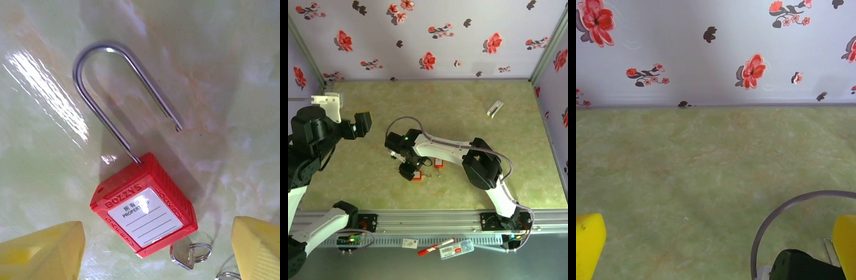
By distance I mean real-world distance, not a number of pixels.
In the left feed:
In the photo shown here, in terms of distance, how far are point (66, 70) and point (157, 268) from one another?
0.14m

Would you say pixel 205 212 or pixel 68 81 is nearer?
pixel 68 81

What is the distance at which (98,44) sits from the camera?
0.10 meters

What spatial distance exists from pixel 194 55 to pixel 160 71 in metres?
0.02

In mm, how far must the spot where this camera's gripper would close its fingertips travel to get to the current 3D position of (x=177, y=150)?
45

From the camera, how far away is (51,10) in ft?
0.33

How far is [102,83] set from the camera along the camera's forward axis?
0.11 meters

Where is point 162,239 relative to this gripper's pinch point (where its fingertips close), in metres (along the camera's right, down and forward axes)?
(0.005, 0.017, 0.030)

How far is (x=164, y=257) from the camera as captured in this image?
15.5 centimetres

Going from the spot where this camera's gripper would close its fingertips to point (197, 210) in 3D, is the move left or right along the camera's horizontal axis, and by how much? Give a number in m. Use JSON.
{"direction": "right", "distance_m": 0.028}

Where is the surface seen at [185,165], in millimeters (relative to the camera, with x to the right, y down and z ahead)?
(25, 14, 126)

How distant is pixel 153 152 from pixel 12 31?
0.286 ft

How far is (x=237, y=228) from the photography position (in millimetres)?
85

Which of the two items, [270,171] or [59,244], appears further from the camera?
[270,171]

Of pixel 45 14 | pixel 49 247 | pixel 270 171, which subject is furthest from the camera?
pixel 270 171

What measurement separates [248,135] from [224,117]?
1.7 cm

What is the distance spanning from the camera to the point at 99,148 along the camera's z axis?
0.12 meters

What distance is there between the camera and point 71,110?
11.7 centimetres

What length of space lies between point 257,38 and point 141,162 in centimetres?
8.1

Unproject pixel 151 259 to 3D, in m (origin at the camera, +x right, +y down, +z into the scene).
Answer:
(0.008, 0.083, 0.157)

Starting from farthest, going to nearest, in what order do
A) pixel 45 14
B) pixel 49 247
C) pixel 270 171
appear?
pixel 270 171 > pixel 45 14 > pixel 49 247

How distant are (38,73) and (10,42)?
0.02 meters

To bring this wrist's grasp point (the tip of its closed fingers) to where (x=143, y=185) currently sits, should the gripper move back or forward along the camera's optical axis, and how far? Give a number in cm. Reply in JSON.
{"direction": "forward", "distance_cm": 1.8}

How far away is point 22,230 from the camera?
0.15 meters

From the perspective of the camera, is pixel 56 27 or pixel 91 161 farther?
pixel 91 161

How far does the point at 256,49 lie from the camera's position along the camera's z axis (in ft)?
0.33

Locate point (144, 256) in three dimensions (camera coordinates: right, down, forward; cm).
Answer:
(0.3, 6.6, 12.9)
